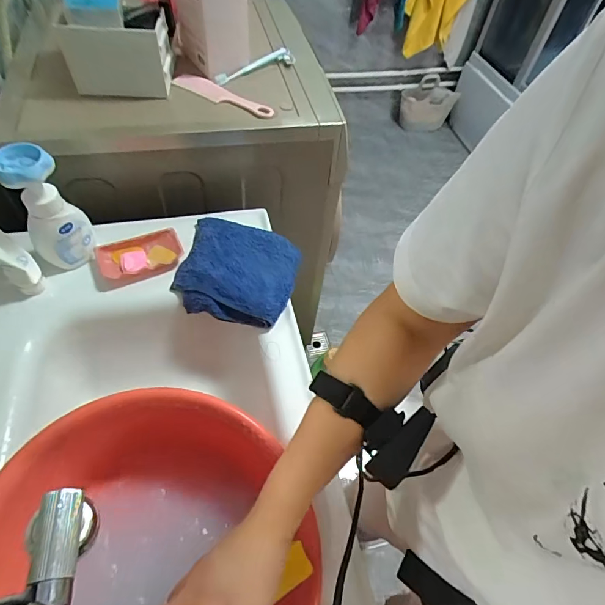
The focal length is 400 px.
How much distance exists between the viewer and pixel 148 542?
50.7 cm

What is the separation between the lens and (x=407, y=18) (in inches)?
71.92

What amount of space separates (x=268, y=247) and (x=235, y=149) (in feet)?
0.651

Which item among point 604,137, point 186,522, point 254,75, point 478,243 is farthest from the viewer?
point 254,75

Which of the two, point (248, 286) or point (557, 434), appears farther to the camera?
point (248, 286)

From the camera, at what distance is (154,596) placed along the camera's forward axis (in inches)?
18.78

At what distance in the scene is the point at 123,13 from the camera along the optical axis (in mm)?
643

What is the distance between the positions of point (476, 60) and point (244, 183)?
1.817 meters

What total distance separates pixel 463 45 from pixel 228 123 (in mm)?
1961

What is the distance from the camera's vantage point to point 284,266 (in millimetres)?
666

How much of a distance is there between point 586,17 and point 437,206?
2088mm

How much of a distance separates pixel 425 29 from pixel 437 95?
1.054ft

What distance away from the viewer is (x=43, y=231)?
22.95 inches

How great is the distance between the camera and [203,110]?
717mm

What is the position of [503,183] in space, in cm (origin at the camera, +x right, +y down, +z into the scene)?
(11.6, -6.9, 23.4)

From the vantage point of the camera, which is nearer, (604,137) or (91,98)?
(604,137)

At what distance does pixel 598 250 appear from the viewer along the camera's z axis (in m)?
0.192

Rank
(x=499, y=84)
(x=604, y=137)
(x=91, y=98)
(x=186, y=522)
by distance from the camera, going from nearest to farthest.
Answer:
(x=604, y=137) → (x=186, y=522) → (x=91, y=98) → (x=499, y=84)

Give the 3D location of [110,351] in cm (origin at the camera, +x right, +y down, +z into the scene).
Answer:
(-30.3, 7.6, 63.6)

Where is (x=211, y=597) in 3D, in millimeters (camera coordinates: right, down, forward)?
(-68, 220, 301)

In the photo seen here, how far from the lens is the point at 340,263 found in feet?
6.084

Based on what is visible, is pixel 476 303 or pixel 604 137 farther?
pixel 476 303

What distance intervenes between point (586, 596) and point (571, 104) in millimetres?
262
